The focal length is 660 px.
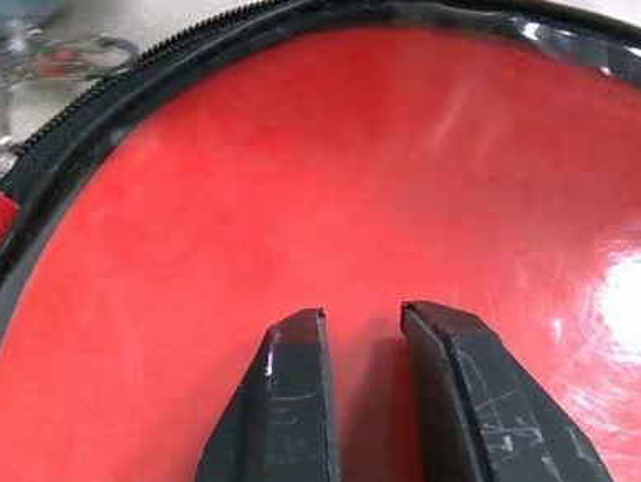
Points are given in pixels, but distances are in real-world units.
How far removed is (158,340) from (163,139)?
0.042 meters

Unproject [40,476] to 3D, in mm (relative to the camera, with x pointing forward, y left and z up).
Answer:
(87, 38, -32)

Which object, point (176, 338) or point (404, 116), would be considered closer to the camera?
point (176, 338)

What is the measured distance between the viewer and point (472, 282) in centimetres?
12.0

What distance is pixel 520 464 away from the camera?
0.210 feet

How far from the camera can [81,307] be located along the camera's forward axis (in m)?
0.103

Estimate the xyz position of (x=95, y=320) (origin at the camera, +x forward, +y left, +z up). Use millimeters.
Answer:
(103, 36, -13)

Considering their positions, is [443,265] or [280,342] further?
[443,265]

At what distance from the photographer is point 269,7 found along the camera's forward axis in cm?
14.5

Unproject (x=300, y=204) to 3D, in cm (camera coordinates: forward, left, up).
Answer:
(12.4, 0.4, 0.7)

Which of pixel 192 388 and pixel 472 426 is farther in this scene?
pixel 192 388

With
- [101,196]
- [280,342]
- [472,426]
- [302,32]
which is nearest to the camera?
[472,426]

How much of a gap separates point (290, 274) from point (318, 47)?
0.057 m

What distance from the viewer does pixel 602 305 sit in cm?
12.0

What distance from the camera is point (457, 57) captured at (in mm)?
150

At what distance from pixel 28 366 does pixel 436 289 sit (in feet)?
0.226

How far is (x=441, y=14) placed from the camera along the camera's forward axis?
0.154 metres

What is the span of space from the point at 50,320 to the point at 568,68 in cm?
12.6

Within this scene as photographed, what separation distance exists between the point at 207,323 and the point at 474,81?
0.269 ft

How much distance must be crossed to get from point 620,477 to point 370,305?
0.157ft

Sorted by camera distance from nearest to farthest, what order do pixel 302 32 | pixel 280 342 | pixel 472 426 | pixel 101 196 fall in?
pixel 472 426 < pixel 280 342 < pixel 101 196 < pixel 302 32

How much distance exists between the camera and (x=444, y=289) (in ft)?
0.388

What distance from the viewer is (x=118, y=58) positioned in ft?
0.521
